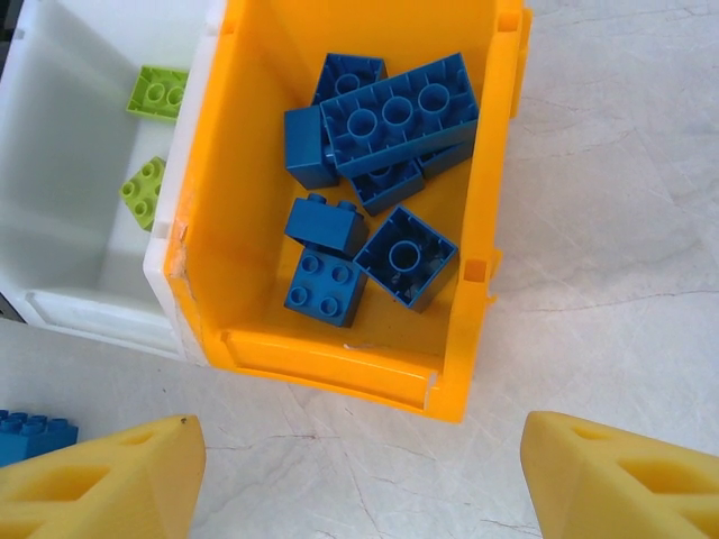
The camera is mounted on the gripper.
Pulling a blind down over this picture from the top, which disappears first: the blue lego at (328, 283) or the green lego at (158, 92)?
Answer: the green lego
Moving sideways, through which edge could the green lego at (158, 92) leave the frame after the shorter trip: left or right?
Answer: left
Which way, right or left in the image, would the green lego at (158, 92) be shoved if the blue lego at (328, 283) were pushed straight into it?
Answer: left
